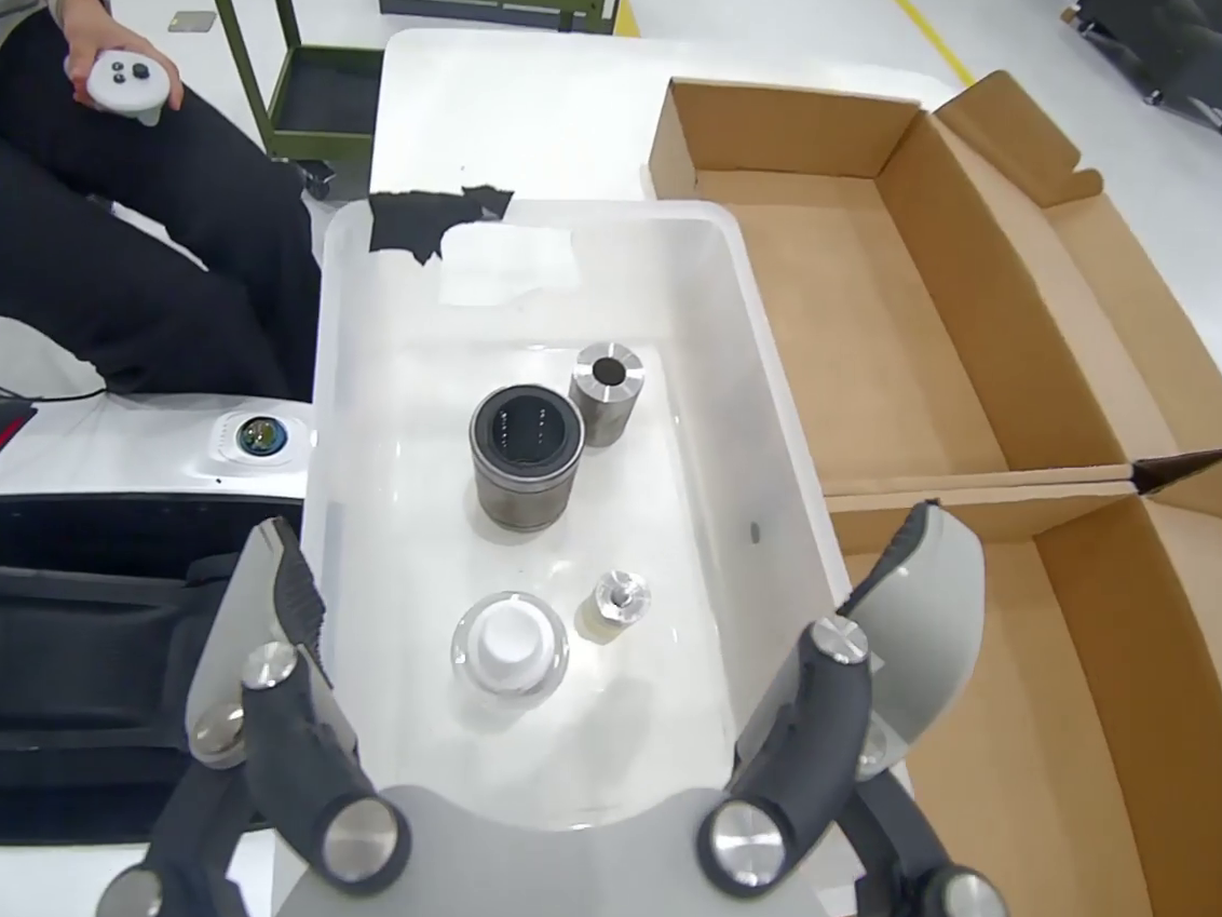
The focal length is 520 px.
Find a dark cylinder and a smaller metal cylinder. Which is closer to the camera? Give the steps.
Dark cylinder: at (528, 466), depth ~ 22.4 cm
Smaller metal cylinder: at (606, 391), depth ~ 26.3 cm
Depths: 22.4 < 26.3
Answer: dark cylinder
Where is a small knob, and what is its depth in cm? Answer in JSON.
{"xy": [618, 599], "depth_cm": 22.7}
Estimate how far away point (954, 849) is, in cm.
23.7
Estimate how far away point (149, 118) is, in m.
0.46
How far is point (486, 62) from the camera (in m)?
0.45
